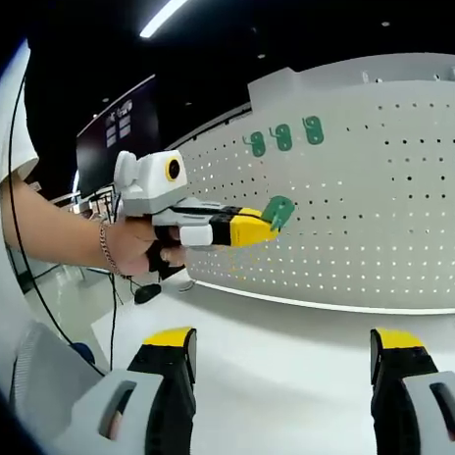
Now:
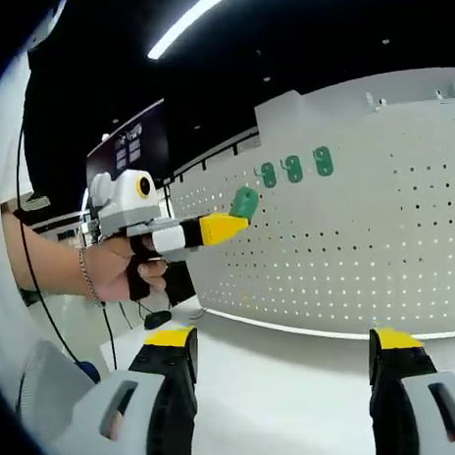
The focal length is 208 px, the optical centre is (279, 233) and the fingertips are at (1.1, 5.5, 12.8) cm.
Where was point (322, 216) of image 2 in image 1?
[311, 184]
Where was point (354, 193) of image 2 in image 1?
[344, 162]
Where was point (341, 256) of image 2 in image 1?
[330, 225]
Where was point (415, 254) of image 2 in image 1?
[405, 226]
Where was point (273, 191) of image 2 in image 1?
[261, 160]
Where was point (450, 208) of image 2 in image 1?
[443, 182]
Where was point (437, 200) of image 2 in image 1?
[430, 174]
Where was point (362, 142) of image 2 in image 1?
[354, 112]
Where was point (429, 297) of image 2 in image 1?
[420, 271]
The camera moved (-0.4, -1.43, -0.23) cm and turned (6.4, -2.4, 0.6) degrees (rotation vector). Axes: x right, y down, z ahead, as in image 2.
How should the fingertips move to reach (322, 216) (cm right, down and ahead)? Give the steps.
Match in image 1: (311, 184)
Lens distortion: small
Corrected for the turn = (311, 184) rotated by (-6.4, 2.4, -0.6) degrees = (319, 207)
Disparity in y = 207 − 216 = -9 px, too small to triangulate
Depth ≈ 32.4 cm
Right of the camera ≈ 6.7 cm
Down from the camera ≈ -2.8 cm
Offset = (right, down, depth) − fingertips = (6.7, -2.8, 32.4) − (1.1, 5.5, 12.8) = (5.6, -8.3, 19.6) cm
Between the fingers? no
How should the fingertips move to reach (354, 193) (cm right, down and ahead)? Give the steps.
Match in image 1: (344, 162)
Lens distortion: small
Corrected for the turn = (344, 162) rotated by (-6.4, 2.4, -0.6) degrees = (351, 186)
Disparity in y = 186 − 193 = -7 px, too small to triangulate
Depth ≈ 28.9 cm
Right of the camera ≈ 11.0 cm
Down from the camera ≈ -5.9 cm
Offset = (right, down, depth) − fingertips = (11.0, -5.9, 28.9) − (1.1, 5.5, 12.8) = (9.9, -11.4, 16.1) cm
Between the fingers? no
